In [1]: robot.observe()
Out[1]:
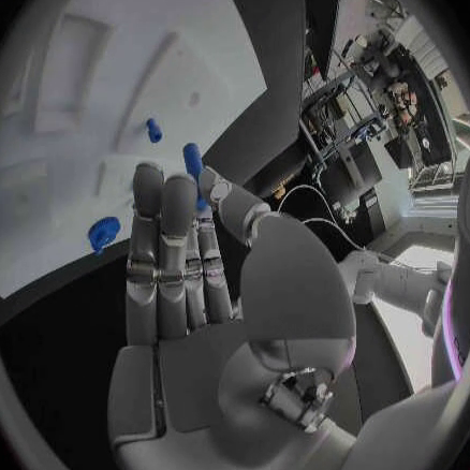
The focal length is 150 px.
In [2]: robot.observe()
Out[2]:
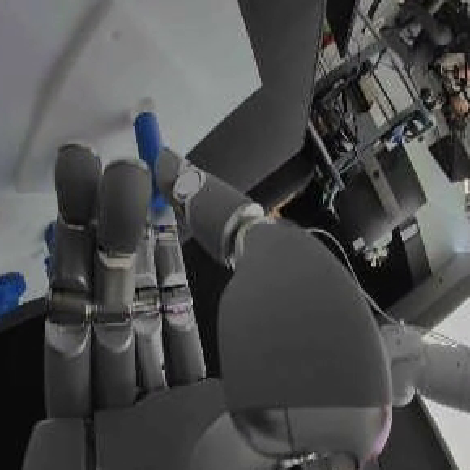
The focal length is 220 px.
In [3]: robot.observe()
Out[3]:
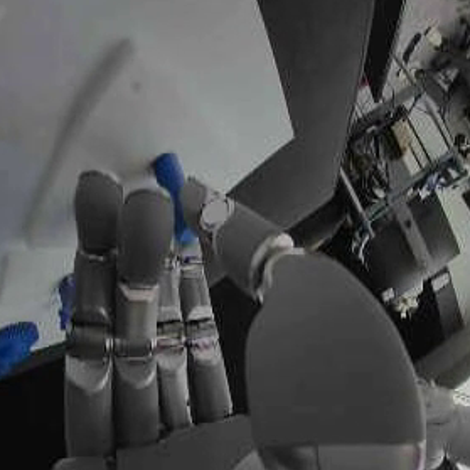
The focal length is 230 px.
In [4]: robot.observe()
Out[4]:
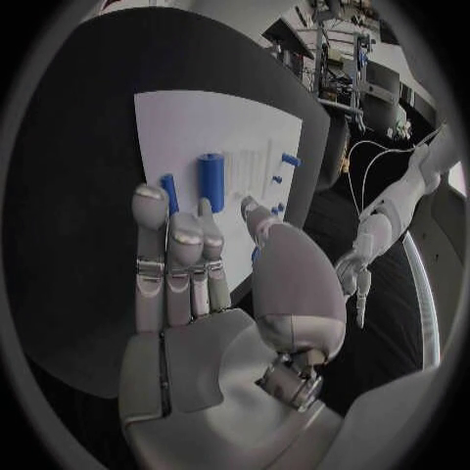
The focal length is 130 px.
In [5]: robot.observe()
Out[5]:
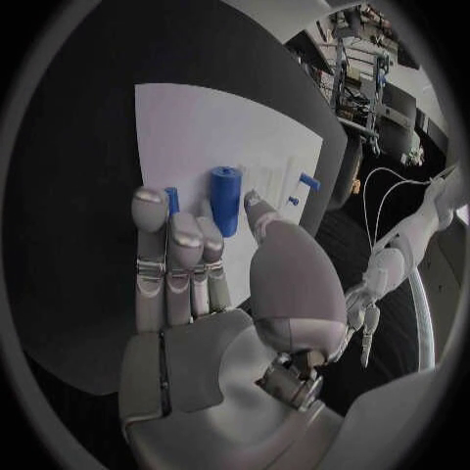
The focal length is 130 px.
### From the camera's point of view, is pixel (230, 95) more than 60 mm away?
yes

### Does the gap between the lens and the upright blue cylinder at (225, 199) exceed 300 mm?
no

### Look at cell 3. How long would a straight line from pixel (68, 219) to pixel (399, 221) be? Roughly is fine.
Approximately 1237 mm.

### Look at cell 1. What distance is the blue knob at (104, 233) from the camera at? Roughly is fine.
I'd say 186 mm.

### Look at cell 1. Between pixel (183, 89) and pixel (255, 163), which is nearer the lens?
Pixel (183, 89), I think.

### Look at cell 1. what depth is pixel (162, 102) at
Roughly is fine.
Somewhere near 109 mm.

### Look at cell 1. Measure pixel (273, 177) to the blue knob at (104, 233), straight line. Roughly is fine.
Straight line: 1299 mm.

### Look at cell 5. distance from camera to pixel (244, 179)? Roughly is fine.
The depth is 156 mm.

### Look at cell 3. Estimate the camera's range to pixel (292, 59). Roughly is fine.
The camera is 131 mm from pixel (292, 59).

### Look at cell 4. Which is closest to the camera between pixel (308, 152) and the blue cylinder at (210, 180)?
Pretty sure it's the blue cylinder at (210, 180).

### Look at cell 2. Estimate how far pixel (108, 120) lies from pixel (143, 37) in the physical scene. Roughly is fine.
They're about 49 mm apart.

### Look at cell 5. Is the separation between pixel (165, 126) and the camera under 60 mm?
no

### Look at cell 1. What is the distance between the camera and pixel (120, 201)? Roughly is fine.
I'd say 183 mm.

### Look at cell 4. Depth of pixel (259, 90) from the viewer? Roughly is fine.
166 mm, roughly.

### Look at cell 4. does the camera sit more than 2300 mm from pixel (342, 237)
no

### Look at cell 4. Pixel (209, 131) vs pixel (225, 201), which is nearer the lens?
Pixel (209, 131), by the look of it.

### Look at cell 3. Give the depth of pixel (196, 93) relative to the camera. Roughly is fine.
Close to 113 mm.

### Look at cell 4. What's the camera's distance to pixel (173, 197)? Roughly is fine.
140 mm.

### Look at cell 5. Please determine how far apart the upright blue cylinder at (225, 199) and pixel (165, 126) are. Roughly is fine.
About 79 mm, straight-line.

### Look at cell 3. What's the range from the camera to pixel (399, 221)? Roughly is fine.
It's about 952 mm away.

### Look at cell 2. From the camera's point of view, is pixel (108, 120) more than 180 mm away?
no

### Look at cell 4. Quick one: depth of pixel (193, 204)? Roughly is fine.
It's 183 mm away.

